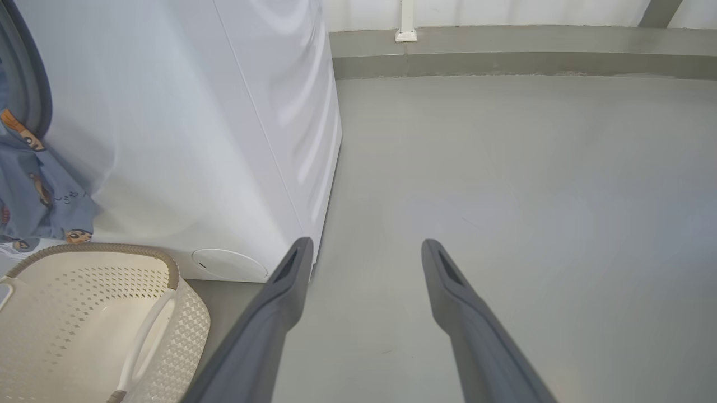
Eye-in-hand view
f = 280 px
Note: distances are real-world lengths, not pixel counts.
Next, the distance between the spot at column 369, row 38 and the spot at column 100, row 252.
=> 952 millimetres.
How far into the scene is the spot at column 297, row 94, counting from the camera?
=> 376 millimetres.
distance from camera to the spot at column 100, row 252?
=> 381 millimetres.
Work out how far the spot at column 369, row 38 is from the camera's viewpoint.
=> 945 millimetres.
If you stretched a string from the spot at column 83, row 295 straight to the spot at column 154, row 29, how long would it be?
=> 511 millimetres.
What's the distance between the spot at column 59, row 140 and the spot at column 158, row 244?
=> 167 millimetres.
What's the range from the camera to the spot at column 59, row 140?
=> 261 millimetres.
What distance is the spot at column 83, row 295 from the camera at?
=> 436 millimetres.
